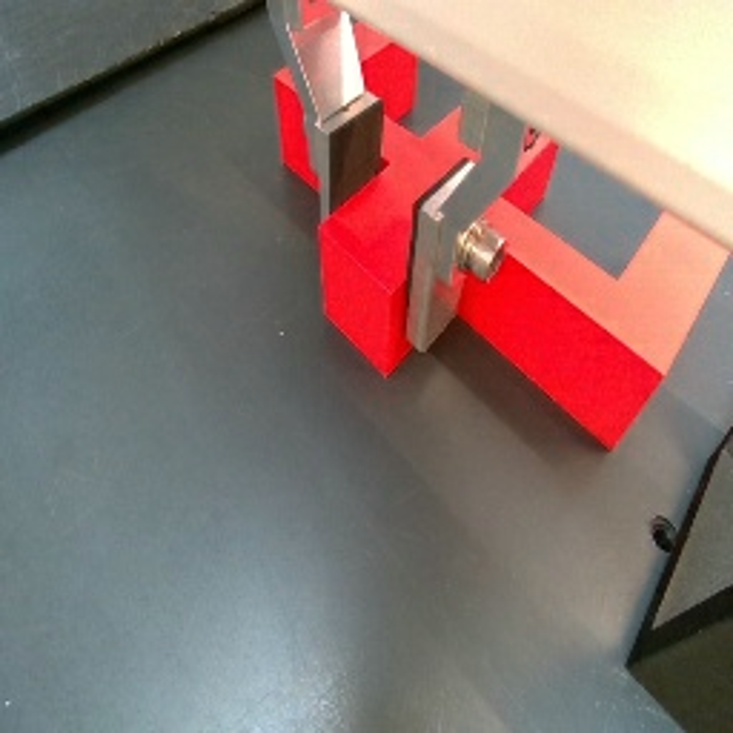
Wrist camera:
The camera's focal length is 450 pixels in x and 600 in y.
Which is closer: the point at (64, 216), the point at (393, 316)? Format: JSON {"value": "point at (393, 316)"}
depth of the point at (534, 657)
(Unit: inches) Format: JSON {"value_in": 4.3}
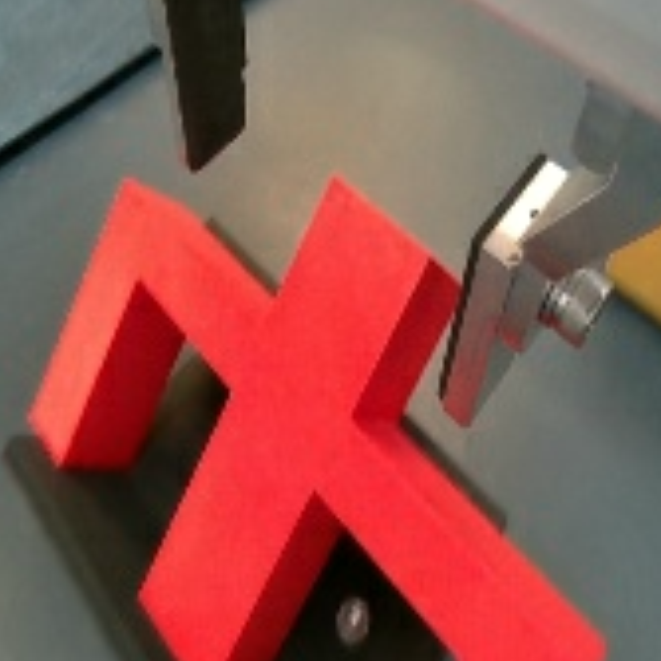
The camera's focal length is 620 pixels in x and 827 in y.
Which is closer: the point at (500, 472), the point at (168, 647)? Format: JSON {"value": "point at (168, 647)"}
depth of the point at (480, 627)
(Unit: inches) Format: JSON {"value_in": 4.8}
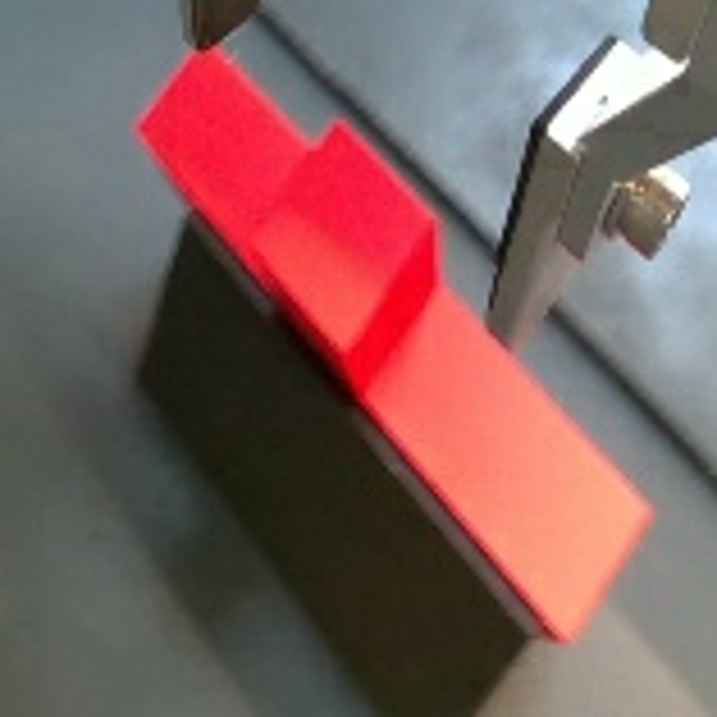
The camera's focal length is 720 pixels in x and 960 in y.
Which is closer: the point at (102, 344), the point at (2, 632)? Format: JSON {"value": "point at (2, 632)"}
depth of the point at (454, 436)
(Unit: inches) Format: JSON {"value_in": 7.0}
